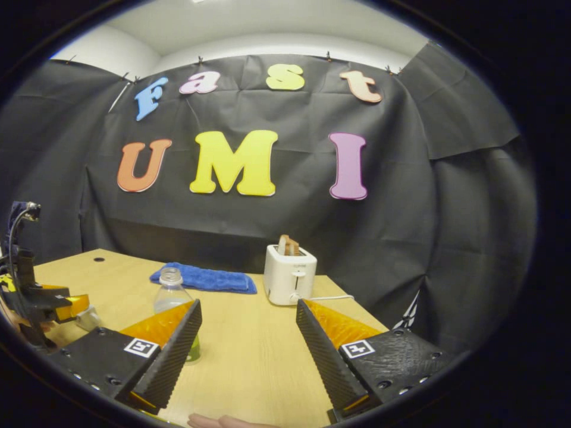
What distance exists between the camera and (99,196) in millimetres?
684

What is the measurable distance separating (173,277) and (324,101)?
0.94 m

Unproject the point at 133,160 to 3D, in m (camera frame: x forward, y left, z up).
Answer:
(0.721, 0.774, 0.331)

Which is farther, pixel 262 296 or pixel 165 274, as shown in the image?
pixel 262 296

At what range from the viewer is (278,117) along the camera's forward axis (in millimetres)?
742

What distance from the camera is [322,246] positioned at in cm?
71.4

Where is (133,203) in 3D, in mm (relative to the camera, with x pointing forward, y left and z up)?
(702, 724, 64)

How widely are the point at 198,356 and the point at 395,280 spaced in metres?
0.73

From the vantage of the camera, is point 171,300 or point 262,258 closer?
point 171,300

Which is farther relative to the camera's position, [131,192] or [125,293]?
[131,192]

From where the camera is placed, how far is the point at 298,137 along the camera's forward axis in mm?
721

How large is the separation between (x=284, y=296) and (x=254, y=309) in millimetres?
91

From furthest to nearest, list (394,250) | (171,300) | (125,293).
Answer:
1. (394,250)
2. (125,293)
3. (171,300)

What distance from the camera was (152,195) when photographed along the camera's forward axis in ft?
2.33

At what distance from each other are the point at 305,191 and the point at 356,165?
0.751ft

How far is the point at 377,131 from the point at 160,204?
102.0 cm

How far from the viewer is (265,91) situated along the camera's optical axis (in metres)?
0.76

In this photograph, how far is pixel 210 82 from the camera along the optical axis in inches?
30.08

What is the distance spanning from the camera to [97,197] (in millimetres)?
683

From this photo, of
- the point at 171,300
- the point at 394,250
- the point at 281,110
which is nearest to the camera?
the point at 171,300

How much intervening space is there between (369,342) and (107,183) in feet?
4.01

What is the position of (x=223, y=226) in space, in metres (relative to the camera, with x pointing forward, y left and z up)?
(0.705, 0.239, -0.056)

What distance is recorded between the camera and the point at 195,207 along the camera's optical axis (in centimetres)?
70.9
